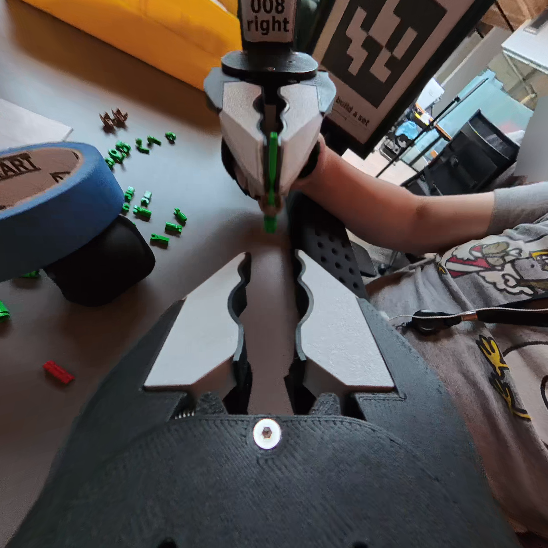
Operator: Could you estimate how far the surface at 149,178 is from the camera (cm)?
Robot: 22.6 centimetres
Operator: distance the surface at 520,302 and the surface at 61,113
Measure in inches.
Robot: 19.4 inches
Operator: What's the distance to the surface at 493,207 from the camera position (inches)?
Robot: 12.3 inches
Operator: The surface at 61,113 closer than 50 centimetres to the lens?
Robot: Yes
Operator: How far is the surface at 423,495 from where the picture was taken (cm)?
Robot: 4.2 centimetres
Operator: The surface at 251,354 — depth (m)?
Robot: 0.186 metres
